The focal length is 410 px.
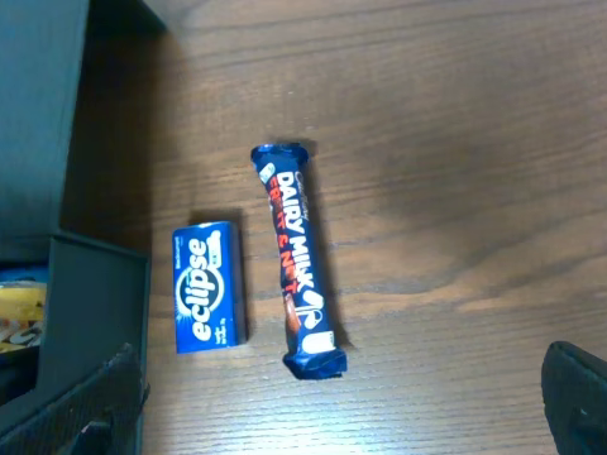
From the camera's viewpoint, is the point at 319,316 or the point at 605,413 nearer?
the point at 605,413

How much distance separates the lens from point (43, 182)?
228mm

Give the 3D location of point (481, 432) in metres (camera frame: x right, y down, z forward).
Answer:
(0.099, 0.114, 0.220)

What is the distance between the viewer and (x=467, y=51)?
0.27 metres

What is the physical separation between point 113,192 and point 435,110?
24.0cm

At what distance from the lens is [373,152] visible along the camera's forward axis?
0.27 m

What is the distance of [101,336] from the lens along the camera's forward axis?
0.25 meters

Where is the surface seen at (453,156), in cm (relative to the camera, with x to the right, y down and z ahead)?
(9.7, -4.6, 25.8)

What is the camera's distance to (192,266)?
10.26 inches

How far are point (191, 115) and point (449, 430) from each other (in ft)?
0.90

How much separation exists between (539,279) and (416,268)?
0.07 metres

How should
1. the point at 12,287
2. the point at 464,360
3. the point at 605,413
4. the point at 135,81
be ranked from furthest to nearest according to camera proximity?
the point at 135,81 → the point at 12,287 → the point at 464,360 → the point at 605,413

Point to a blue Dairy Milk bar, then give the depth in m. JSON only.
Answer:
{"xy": [295, 258], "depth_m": 0.242}

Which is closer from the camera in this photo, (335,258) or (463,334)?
(463,334)

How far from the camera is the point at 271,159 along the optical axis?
26.2 cm

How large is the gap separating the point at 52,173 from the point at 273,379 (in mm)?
171

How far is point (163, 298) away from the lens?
11.29 inches

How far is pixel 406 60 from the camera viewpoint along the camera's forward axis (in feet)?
0.92
